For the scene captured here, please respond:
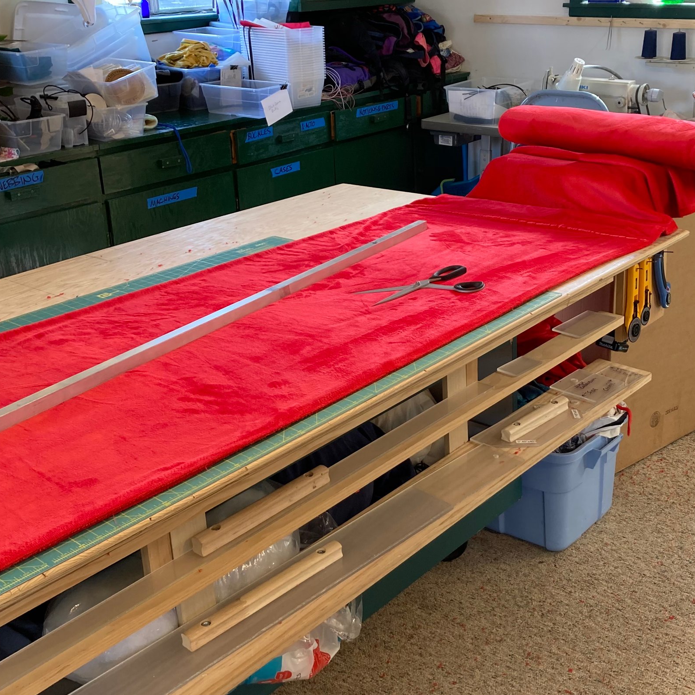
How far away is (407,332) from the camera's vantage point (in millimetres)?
1521

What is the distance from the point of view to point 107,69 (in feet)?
11.6

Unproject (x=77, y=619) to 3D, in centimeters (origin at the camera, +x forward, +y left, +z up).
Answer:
(112, 33, -33)

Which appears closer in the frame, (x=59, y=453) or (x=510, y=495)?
(x=59, y=453)

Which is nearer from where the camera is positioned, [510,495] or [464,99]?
[510,495]

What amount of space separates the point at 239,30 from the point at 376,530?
128 inches

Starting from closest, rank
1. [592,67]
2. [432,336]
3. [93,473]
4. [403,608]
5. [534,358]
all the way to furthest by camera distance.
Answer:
[93,473]
[432,336]
[534,358]
[403,608]
[592,67]

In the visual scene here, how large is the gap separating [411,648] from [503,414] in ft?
1.88

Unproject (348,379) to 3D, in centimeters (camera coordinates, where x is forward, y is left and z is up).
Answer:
(136, 0, -5)

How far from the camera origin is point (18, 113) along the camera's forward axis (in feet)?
10.7

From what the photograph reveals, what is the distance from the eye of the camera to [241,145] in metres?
3.81

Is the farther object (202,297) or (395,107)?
(395,107)

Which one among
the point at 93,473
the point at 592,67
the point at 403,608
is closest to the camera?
the point at 93,473

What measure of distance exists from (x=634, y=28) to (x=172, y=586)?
393cm

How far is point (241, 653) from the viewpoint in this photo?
120cm

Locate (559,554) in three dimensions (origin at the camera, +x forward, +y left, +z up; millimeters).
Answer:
(2352, -557, -544)

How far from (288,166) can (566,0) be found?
67.6 inches

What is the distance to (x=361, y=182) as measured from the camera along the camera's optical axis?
14.6 ft

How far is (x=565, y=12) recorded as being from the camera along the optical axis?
4471 mm

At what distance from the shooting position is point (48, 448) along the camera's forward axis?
1.22m

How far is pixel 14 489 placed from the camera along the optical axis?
1130mm

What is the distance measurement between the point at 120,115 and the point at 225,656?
2.66 m

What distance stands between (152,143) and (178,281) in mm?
1830
